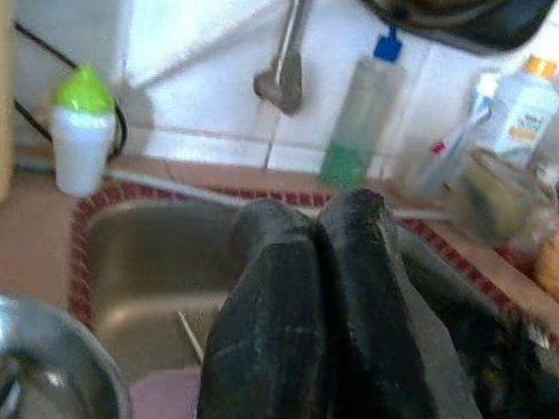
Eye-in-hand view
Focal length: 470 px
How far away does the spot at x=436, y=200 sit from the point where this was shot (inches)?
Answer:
~25.3 inches
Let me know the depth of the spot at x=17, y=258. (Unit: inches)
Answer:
~13.0 inches
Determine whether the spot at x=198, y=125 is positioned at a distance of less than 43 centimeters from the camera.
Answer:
no
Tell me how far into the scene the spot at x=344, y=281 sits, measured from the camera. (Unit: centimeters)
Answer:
~6.8 centimeters
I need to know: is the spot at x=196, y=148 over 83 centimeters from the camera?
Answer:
no
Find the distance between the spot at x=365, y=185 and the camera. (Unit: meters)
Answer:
~0.654 meters
